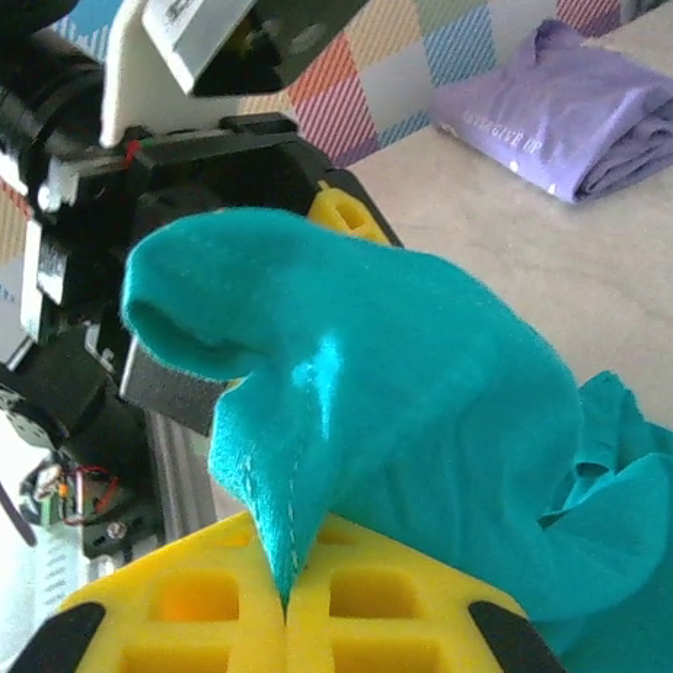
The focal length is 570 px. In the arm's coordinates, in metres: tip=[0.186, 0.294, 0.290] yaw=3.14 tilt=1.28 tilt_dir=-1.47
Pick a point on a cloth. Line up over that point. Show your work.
Cloth: pixel (401, 407)
Spot straight below the gripper: (284, 541)
Offset right in the picture: about 0.023 m
Offset up in the picture: about 0.011 m
Picture right, in the arm's axes = (cos(yaw), sin(yaw)) = (cos(3.14), sin(3.14)) = (-1.000, 0.002)
Picture up, in the arm's axes = (-sin(yaw), cos(yaw)) = (-0.002, -1.000)
Move = offset right * picture right + offset up * picture up = 0.023 * (-1.000, 0.002) + 0.011 * (-0.002, -1.000) = (-0.023, -0.011) m
New position = tip + move = (0.186, 0.294) + (-0.023, -0.011) = (0.163, 0.283) m
Distance to move = sqrt((-0.023)^2 + (-0.011)^2) = 0.025 m
Lined up before moving (within 0.02 m)? 0.025 >= 0.02, so no
